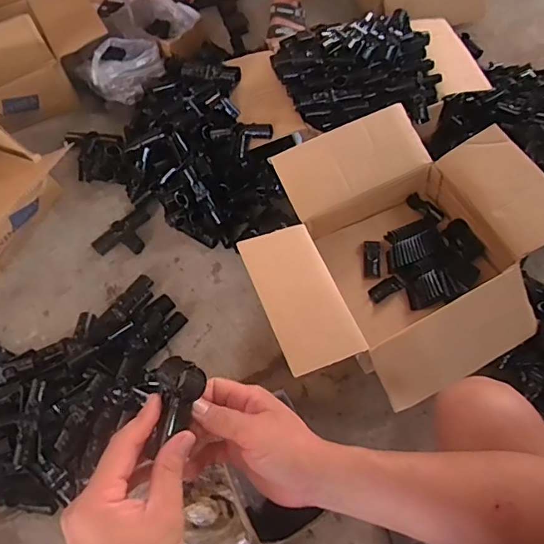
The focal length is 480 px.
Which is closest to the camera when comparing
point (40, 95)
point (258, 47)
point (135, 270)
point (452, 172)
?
point (452, 172)

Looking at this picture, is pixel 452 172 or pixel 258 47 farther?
pixel 258 47

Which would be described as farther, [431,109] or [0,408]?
[431,109]

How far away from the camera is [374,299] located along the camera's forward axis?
931mm

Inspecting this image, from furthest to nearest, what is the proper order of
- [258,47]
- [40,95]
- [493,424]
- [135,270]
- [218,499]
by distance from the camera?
[258,47], [40,95], [135,270], [218,499], [493,424]

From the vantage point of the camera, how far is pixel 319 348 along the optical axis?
775 mm

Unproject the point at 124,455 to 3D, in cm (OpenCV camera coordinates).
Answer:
(-10.8, 13.5, 36.6)

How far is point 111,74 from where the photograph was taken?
3.732ft

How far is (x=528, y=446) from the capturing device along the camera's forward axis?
469 millimetres

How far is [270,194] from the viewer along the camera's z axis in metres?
1.053

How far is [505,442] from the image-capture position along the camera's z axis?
0.468 metres

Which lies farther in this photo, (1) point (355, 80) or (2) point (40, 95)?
(2) point (40, 95)

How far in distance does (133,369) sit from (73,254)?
1.058ft

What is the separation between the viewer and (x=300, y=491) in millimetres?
411

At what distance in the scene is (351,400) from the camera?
903 mm

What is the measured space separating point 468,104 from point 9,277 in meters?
1.095

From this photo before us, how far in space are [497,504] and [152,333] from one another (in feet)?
2.195

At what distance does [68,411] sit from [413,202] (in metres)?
0.776

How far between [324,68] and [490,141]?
36.2 cm

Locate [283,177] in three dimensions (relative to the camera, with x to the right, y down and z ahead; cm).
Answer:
(2.3, -17.9, 90.4)

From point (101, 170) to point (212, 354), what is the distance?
1.560 feet

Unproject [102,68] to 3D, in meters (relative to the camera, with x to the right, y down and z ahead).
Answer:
(-0.400, -0.482, 1.132)

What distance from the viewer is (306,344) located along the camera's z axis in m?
0.776
